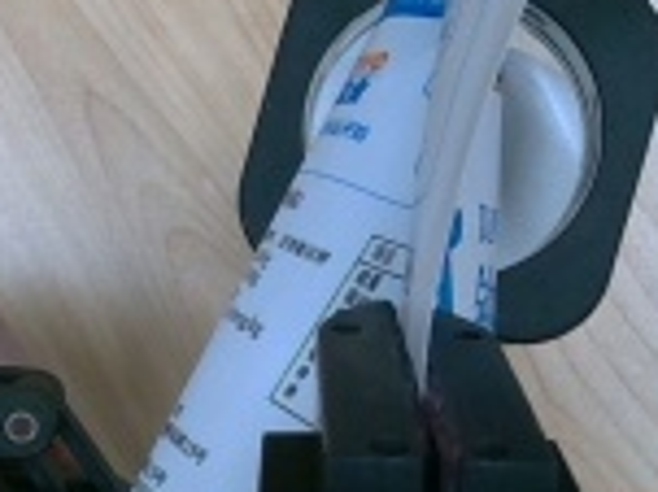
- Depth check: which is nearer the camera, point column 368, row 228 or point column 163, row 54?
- Point column 368, row 228.
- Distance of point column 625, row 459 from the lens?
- 0.256 meters.
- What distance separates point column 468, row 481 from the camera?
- 0.075 meters.
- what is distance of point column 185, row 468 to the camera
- 0.124 meters.
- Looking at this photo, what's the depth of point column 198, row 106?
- 0.270 meters.
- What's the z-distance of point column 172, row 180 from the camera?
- 0.268 meters.
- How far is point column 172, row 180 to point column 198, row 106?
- 0.022 meters.
